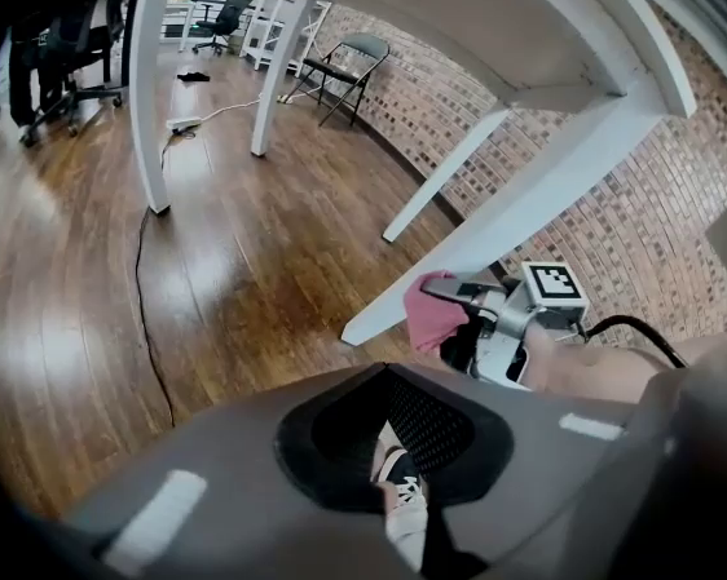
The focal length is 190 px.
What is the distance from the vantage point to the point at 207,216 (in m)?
0.522

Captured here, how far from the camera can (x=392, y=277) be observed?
769mm

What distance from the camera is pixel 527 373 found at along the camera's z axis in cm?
14.7

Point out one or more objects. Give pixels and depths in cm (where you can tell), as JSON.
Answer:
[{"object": "brick wall", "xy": [625, 226]}, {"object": "leg", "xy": [509, 222], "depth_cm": 17.9}, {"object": "folding chair", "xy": [355, 67]}]

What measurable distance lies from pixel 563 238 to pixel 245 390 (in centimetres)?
163.1

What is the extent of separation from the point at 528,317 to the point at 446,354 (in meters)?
0.109

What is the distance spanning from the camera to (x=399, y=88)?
107.4 cm

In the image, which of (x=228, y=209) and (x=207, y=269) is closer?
(x=207, y=269)

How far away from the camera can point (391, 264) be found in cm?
80.0

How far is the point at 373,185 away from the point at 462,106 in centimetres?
86.4

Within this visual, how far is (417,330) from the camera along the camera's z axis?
226 mm

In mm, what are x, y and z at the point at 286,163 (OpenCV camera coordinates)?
(-381, -593, 801)

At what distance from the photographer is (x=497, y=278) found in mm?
1239

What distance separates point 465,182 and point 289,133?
119.5cm

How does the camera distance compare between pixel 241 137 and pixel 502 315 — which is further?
pixel 241 137

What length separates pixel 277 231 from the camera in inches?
24.53

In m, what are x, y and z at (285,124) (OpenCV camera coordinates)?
(-0.528, -1.034, 0.967)

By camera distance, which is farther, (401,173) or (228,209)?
(401,173)
